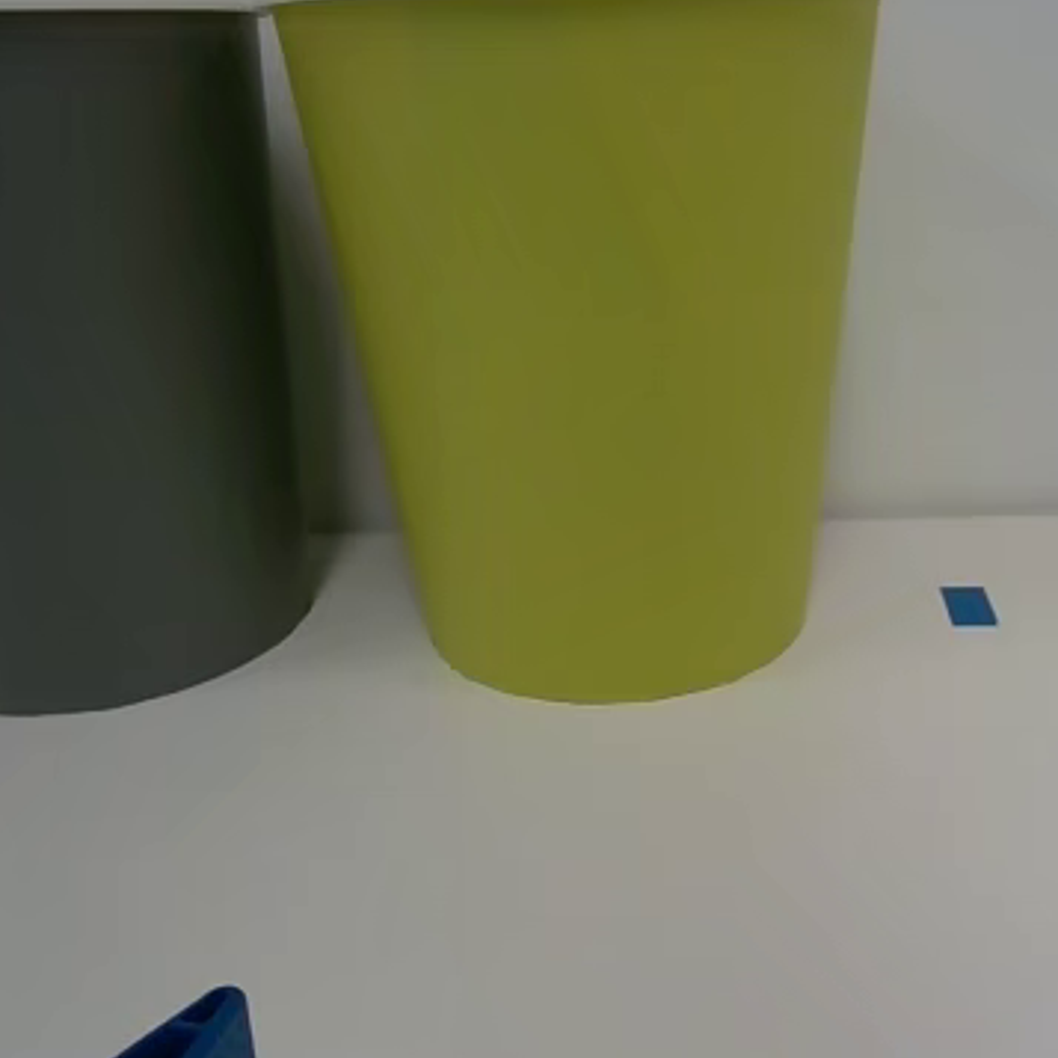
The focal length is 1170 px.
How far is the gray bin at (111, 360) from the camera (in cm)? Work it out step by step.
Actual size ≈ 23.0 cm
Opposite edges: (160, 10), (160, 694)
Size in the image = 694 - 10 = 684 px
Depth = focal length * actual size / size in the image = 1170 * 23.0 / 684 = 39.3 cm
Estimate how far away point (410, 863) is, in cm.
34.7
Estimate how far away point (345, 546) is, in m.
0.567
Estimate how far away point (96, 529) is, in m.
0.398
